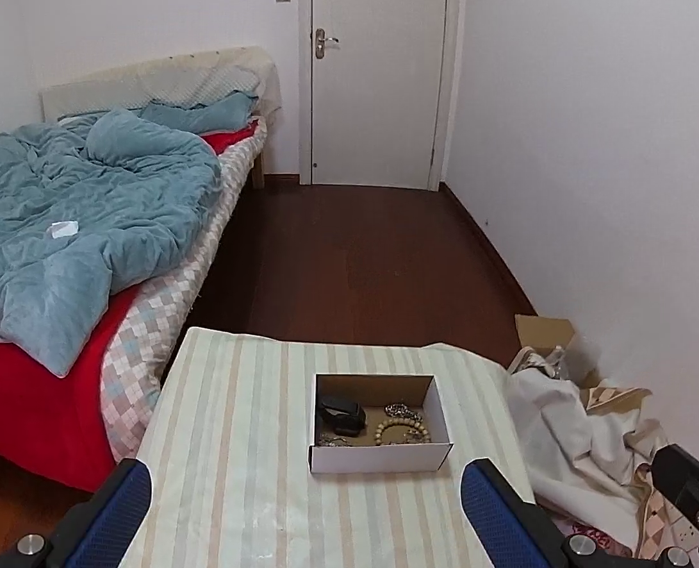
Give the depth of the spot at (59,85) relative to the camera. Answer: 73.2 inches
distance from camera to the box seen at (380,423)? Answer: 21.9 inches
Who's closer to the camera, the spot at (220,399) or the walls seen at (590,170)? Answer: the spot at (220,399)
